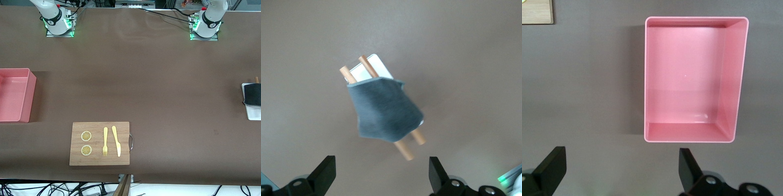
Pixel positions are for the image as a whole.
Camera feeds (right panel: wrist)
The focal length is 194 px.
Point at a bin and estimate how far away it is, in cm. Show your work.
Position in the image: (736, 81)
Opposite edges: (644, 79), (742, 80)
Apparent size = √((742 - 644)² + (80 - 79)²) = 98 px
Physical size ≈ 25.7 cm
Depth = focal length × physical size / apparent size = 194 × 25.7 / 98 = 50.9 cm
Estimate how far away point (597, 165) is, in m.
0.646
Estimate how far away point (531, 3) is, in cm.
53.1
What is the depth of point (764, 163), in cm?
62.9
